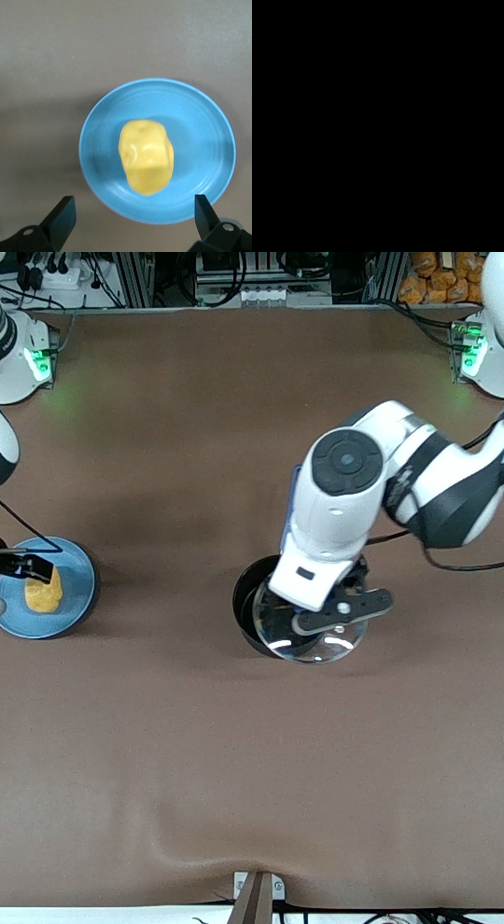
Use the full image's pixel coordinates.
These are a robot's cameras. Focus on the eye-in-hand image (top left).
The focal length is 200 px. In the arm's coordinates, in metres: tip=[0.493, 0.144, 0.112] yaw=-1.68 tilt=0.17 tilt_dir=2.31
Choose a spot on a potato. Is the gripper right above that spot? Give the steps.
Potato: at (146, 156)
Where the gripper would land: (146, 162)
Offset right in the picture ≈ 0.000 m
Offset up in the picture ≈ 0.007 m
Picture right, in the arm's axes = (cos(yaw), sin(yaw)) = (cos(-1.68), sin(-1.68)) = (-0.109, -0.994)
Picture up, in the arm's axes = (-sin(yaw), cos(yaw)) = (0.994, -0.109)
Move = offset right × picture right + offset up × picture up = 0.000 × (-0.109, -0.994) + 0.007 × (0.994, -0.109) = (0.007, -0.001) m
New position = tip + move = (0.493, 0.144) + (0.007, -0.001) = (0.500, 0.143) m
Distance to move = √(0.007² + (-0.001)²) = 0.007 m
Lined up (within 0.02 m)? 0.007 < 0.02, so yes
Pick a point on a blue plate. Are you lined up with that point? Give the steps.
Blue plate: at (205, 136)
Where the gripper would land: (146, 162)
Offset right in the picture ≈ 0.073 m
Offset up in the picture ≈ 0.020 m
Picture right, in the arm's axes = (cos(yaw), sin(yaw)) = (cos(-1.68), sin(-1.68)) = (-0.109, -0.994)
Picture up, in the arm's axes = (-sin(yaw), cos(yaw)) = (0.994, -0.109)
Move = offset right × picture right + offset up × picture up = 0.073 × (-0.109, -0.994) + 0.020 × (0.994, -0.109) = (0.012, -0.075) m
New position = tip + move = (0.493, 0.144) + (0.012, -0.075) = (0.505, 0.069) m
Distance to move = √(0.012² + (-0.075)²) = 0.076 m
Lined up (within 0.02 m)? 0.076 ≥ 0.02, so no
